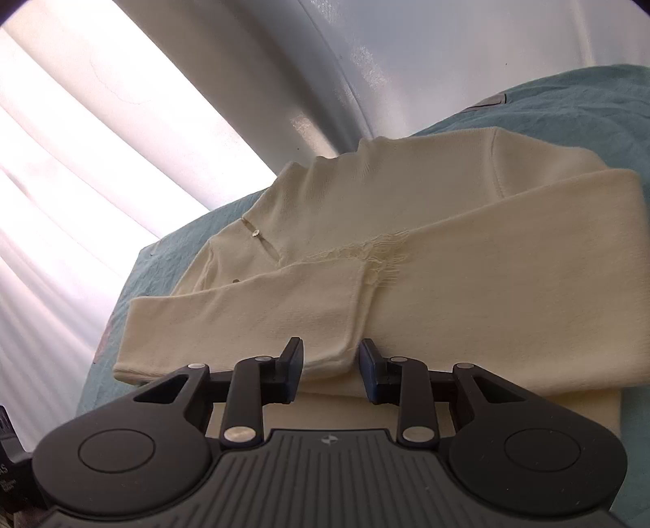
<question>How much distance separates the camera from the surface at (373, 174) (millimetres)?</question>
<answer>about 258 mm</answer>
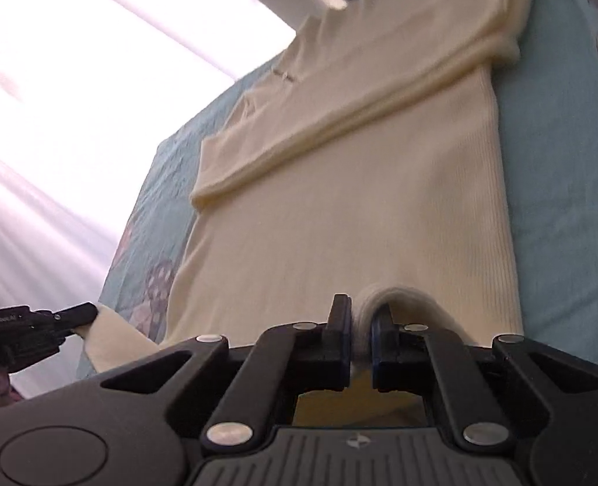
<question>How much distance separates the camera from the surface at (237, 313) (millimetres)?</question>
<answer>about 358 mm</answer>
